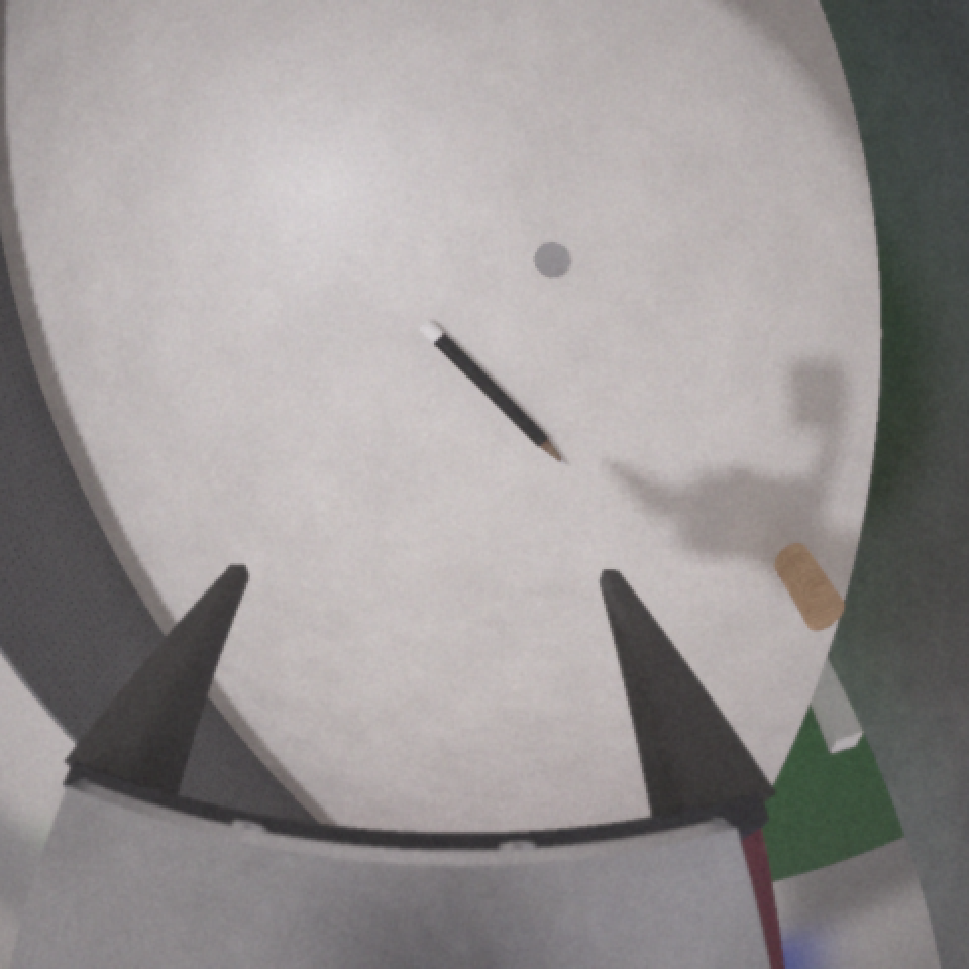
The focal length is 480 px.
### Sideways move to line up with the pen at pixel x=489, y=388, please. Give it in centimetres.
2.8 centimeters to the right.

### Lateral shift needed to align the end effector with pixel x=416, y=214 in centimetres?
1.7 centimeters to the left.

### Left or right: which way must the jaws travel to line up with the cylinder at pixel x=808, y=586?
Right.

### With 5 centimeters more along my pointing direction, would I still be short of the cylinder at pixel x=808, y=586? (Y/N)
Y.

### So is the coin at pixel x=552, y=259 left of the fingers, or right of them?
Right.

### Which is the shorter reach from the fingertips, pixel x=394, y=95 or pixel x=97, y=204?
Pixel x=394, y=95.

